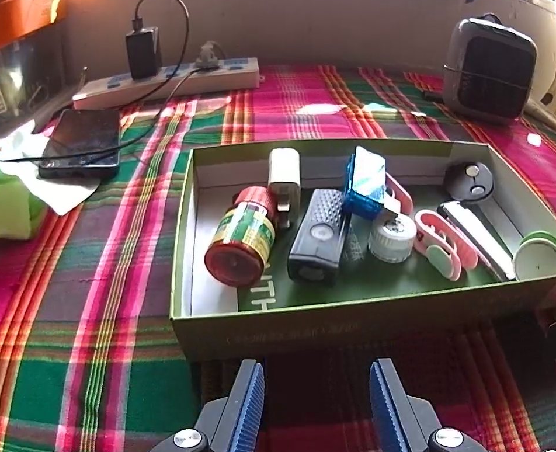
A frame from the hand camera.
the spot at (226, 107) ↔ the spot at (6, 293) distance (m):
0.293
the spot at (42, 100) camera depth (m):
0.495
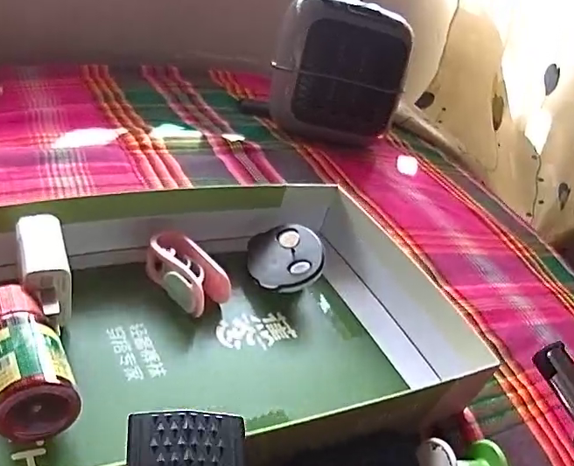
the spot at (151, 393) ↔ the spot at (549, 318) distance (m):
0.296
the spot at (38, 229) camera depth (m):
0.215
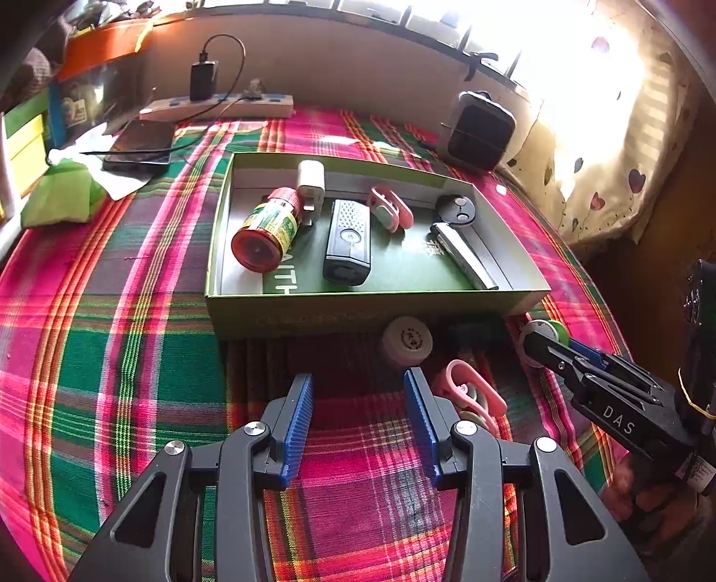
the spot at (433, 499) ↔ the spot at (394, 284) distance (m):
0.135
the spot at (390, 427) camera depth (m):
0.129
